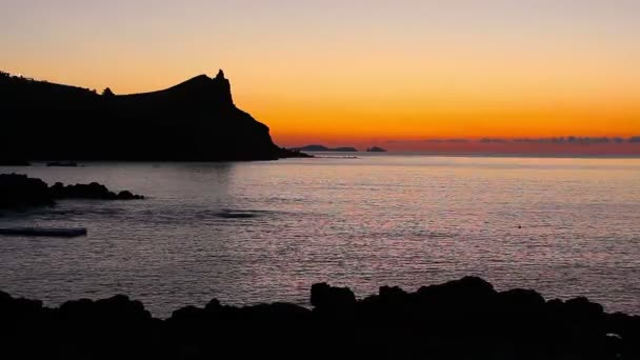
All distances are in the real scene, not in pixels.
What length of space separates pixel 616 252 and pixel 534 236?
11.6 metres

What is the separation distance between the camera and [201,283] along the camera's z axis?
136ft

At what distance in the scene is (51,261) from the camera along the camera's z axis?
47.0 metres

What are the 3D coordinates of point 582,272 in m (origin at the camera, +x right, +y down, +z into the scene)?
(18.72, 6.56, 46.34)

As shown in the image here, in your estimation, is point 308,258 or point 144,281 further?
point 308,258

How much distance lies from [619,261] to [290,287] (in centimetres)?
2694

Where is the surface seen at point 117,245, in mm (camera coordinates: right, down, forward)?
(-17695, 5745, 56781)

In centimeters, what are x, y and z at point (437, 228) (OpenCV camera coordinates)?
(1303, 543, 7219)

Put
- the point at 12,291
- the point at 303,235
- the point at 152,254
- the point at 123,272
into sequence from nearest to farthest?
the point at 12,291
the point at 123,272
the point at 152,254
the point at 303,235

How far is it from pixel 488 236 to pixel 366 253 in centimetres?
1751

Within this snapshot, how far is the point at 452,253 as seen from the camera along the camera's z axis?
54875 millimetres

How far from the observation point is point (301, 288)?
131 ft

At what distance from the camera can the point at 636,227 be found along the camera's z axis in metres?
72.3

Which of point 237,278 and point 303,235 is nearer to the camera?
point 237,278

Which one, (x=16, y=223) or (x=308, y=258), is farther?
(x=16, y=223)

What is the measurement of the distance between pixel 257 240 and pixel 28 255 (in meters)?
20.6

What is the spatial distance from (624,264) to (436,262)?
14.0 meters

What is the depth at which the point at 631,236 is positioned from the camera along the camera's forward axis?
6512 cm

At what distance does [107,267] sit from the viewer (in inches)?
1801

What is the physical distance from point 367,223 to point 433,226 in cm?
816

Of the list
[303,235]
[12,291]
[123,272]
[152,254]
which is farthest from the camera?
[303,235]

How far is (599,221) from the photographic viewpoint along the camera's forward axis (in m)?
78.6

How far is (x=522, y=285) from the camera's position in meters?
42.1
